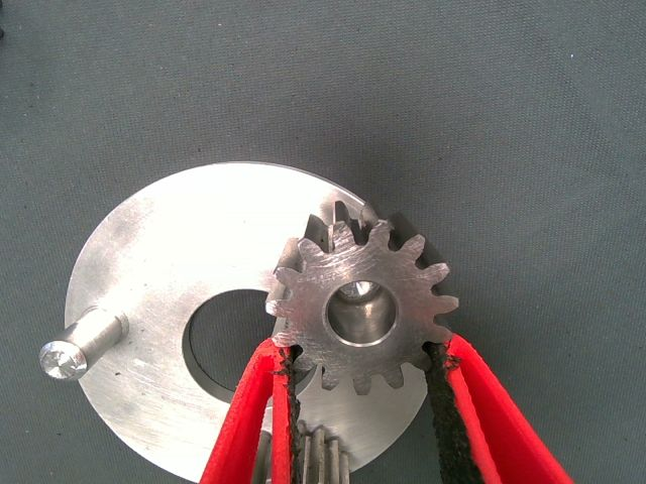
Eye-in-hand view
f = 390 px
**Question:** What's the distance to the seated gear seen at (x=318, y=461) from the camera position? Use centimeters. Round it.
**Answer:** ~14 centimeters

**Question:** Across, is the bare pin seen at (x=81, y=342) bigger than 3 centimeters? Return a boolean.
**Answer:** False

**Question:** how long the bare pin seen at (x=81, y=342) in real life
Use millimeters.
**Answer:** ~28 millimeters

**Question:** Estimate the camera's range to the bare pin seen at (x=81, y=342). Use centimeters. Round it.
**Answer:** ~12 centimeters

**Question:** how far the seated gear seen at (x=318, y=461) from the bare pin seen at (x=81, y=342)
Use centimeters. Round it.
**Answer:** ~9 centimeters

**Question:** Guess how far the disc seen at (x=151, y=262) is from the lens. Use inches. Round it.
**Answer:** ~5 inches

